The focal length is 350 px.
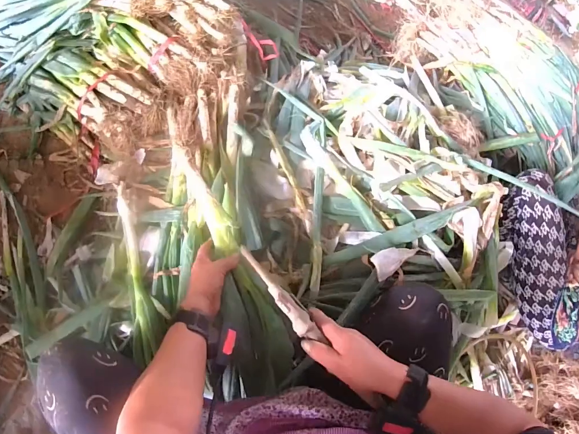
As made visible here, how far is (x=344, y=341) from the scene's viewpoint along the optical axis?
40.6 cm

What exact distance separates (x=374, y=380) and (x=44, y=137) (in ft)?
3.385

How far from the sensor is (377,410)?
0.373 metres

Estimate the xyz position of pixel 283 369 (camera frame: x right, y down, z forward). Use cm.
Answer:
(-0.6, 23.5, 51.2)

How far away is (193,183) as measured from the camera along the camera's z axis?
63.3 cm

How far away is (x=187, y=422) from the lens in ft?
1.037

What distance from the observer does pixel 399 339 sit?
446 mm

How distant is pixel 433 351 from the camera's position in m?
0.436

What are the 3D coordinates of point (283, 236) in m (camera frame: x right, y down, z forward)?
(-0.011, 0.036, 0.672)

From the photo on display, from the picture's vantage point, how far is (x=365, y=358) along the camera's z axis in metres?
0.387

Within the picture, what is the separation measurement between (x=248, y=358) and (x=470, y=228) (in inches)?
18.42

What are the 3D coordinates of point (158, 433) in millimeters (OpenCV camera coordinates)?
(-123, 209, 276)

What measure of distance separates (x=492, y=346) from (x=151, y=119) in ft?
3.998

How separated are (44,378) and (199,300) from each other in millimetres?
237

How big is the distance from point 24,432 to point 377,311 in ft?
2.732

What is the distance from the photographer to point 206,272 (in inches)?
19.76

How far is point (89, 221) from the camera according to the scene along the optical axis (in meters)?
0.767
